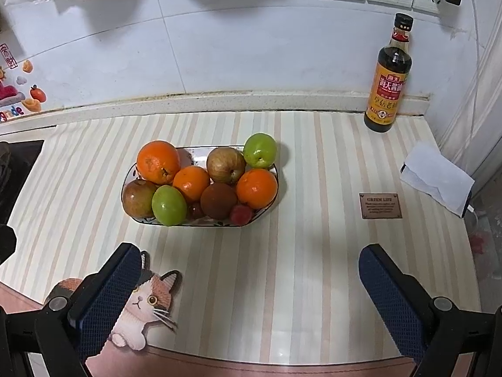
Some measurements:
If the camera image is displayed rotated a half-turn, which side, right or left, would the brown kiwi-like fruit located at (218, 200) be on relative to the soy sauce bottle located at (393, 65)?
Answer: right
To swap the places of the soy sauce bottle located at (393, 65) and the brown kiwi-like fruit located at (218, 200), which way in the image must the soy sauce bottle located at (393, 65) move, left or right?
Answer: left
